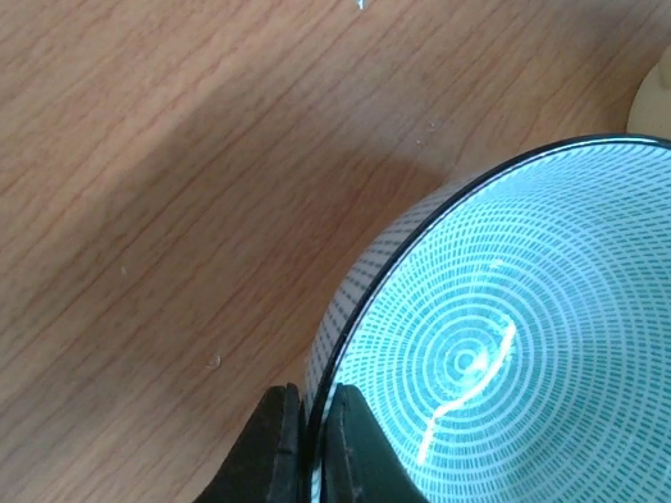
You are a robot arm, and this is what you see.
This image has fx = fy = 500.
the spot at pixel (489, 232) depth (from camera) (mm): 125
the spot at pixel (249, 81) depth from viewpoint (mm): 118
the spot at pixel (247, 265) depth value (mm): 126
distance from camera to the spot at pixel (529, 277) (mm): 135
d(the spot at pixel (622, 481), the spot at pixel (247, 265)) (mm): 110
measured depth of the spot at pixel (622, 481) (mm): 132
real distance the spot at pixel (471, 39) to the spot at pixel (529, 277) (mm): 67
